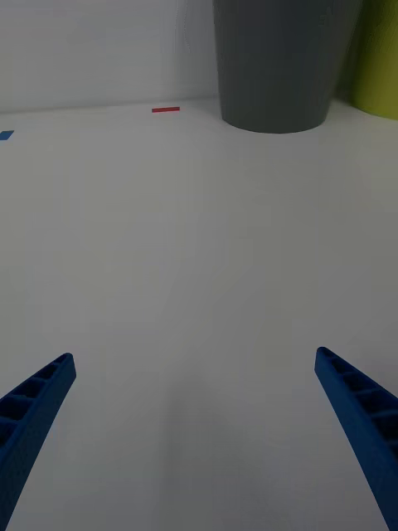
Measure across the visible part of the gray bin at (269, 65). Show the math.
Real size ≈ 15.6 cm
Edges: (218, 66), (341, 66)
Size in pixels = 341 − 218 = 123 px
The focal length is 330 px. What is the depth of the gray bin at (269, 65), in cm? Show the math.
Depth = focal length × real size / size in pixels = 330 × 15.6 / 123 = 41.9 cm
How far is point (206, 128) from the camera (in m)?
0.46
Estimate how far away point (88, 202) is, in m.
0.33
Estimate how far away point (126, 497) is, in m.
0.15
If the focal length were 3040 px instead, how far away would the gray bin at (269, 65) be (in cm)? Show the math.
Depth = focal length × real size / size in pixels = 3040 × 15.6 / 123 = 385.6 cm
